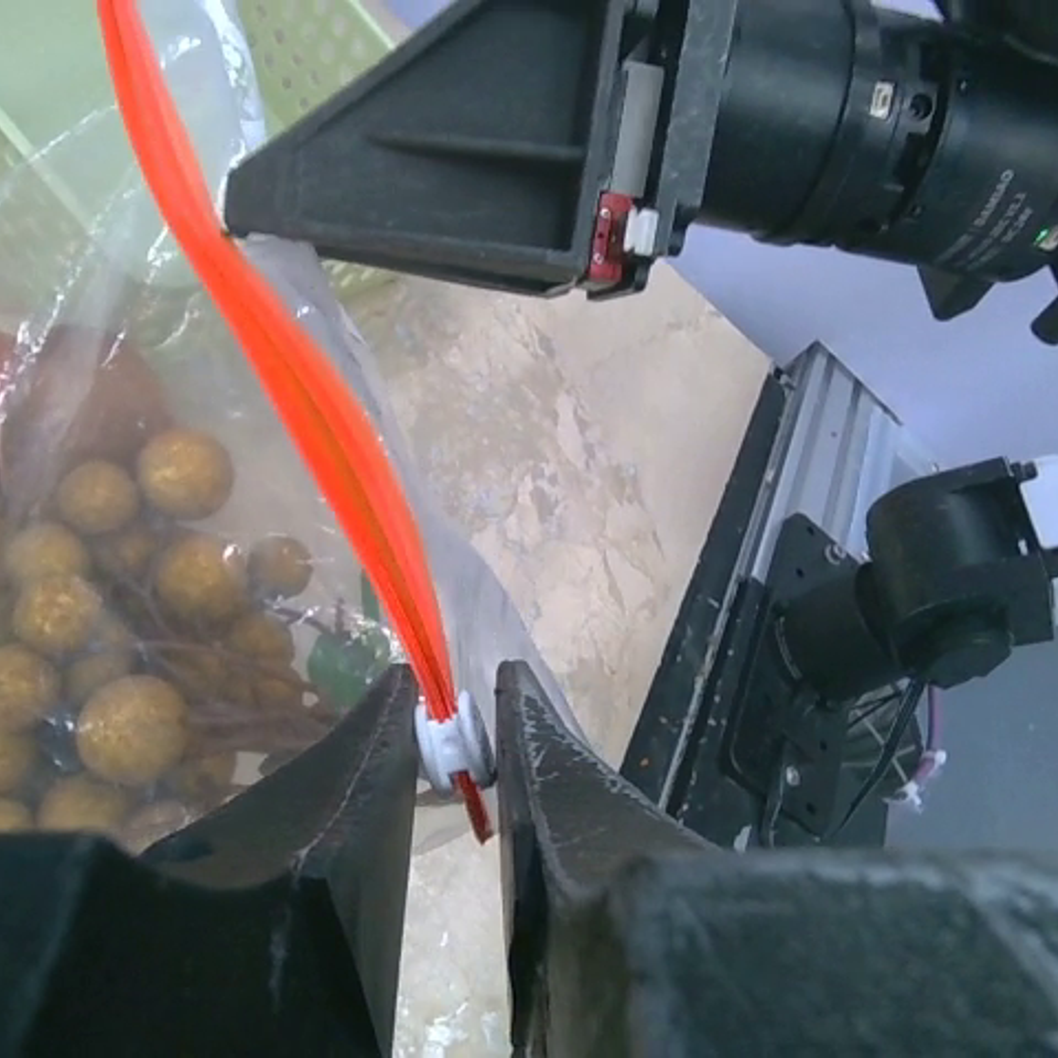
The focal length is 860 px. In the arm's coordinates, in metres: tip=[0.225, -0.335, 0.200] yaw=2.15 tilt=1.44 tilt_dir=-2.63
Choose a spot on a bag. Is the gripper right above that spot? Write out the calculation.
Bag: at (93, 600)
Where the gripper would land: (198, 885)
Gap right in the picture ≈ -0.057 m
Gap up in the picture ≈ 0.063 m
Picture right, in the arm's axes = (cos(yaw), sin(yaw)) = (cos(2.15), sin(2.15)) = (-0.547, 0.837)
Picture up, in the arm's axes = (-sin(yaw), cos(yaw)) = (-0.837, -0.547)
Move = gap right * picture right + gap up * picture up = -0.057 * (-0.547, 0.837) + 0.063 * (-0.837, -0.547) = (-0.022, -0.082) m
Target = tip + move = (0.225, -0.335) + (-0.022, -0.082) = (0.203, -0.417) m
Length of the move = sqrt((-0.022)^2 + (-0.082)^2) = 0.085 m
Lined up (within 0.02 m)? 0.085 >= 0.02, so no
